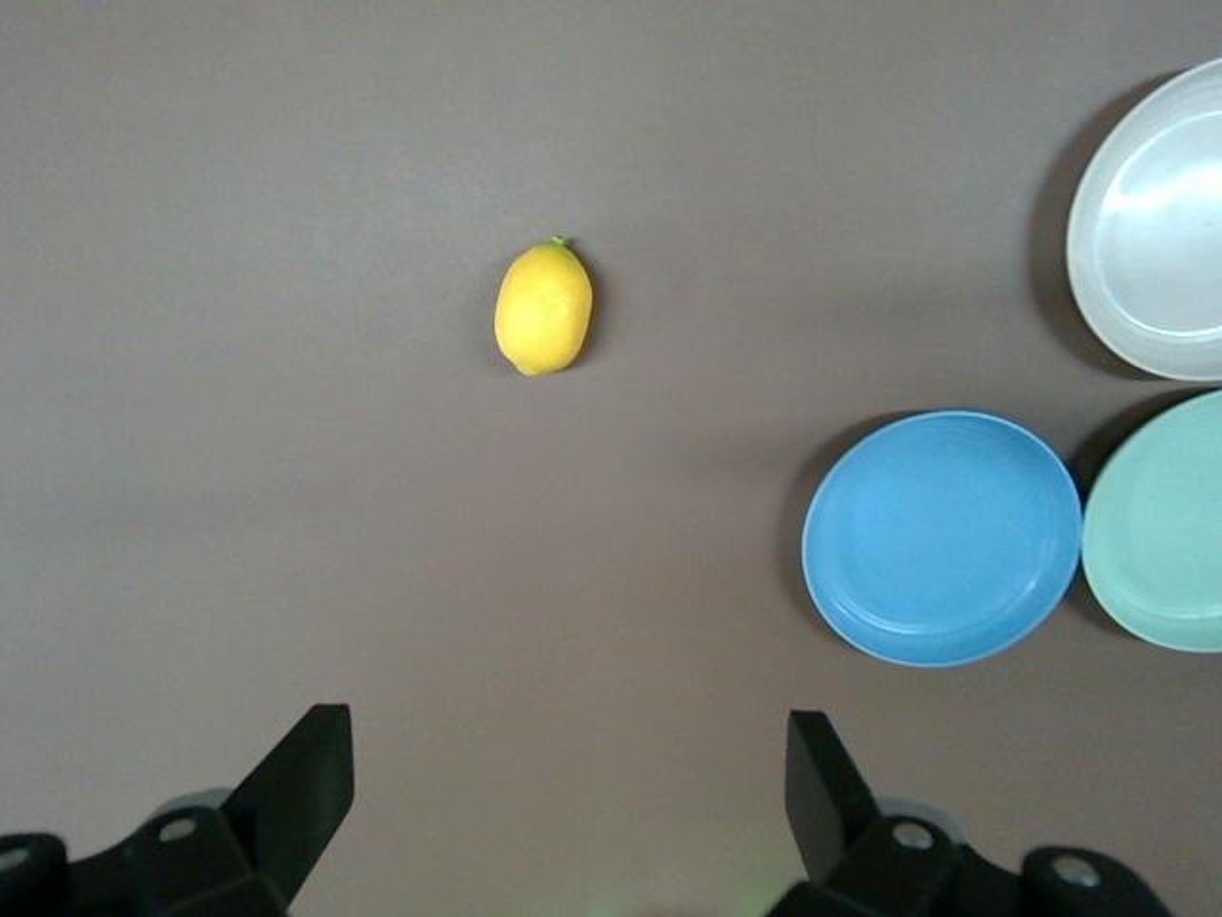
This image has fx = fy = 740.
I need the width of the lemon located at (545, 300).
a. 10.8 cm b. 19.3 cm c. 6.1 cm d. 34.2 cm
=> c. 6.1 cm
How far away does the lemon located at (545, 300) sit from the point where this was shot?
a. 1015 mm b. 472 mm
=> b. 472 mm
